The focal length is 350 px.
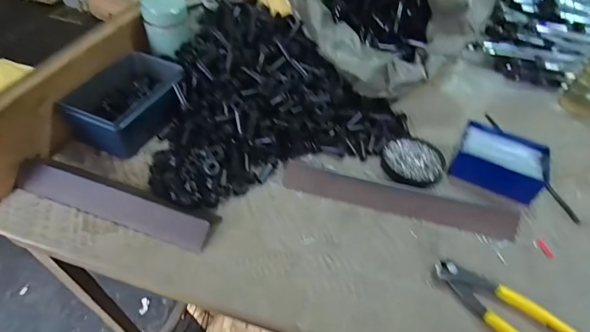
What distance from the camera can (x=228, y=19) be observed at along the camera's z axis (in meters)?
0.577

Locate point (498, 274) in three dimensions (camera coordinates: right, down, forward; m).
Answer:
(0.224, 0.120, 0.385)

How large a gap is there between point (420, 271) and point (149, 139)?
38.5 centimetres

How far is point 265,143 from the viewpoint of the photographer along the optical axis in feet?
1.515

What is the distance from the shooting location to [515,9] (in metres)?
0.704

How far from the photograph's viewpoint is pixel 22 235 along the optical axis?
1.282 ft

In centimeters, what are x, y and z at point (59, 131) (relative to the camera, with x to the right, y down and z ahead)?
(-30.8, -4.5, 45.6)

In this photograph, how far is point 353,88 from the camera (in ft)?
1.771

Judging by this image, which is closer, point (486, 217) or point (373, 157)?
point (486, 217)

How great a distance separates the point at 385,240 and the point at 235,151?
0.217m

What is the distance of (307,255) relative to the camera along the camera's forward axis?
1.246 ft

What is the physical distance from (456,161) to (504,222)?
0.319ft

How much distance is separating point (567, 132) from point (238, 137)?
529mm

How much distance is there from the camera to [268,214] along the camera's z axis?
40.9 centimetres

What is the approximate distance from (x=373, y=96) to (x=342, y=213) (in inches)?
8.69

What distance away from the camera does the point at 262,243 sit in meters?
0.384

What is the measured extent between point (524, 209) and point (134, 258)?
476mm

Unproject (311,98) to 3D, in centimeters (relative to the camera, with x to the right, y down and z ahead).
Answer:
(2.2, -9.5, 48.8)

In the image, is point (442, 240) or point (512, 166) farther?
point (512, 166)

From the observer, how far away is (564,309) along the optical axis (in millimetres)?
356

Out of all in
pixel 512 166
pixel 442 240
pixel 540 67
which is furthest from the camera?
pixel 540 67

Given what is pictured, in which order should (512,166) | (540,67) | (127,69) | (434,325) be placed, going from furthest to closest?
(540,67) → (127,69) → (512,166) → (434,325)

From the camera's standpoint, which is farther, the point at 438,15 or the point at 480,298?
the point at 438,15
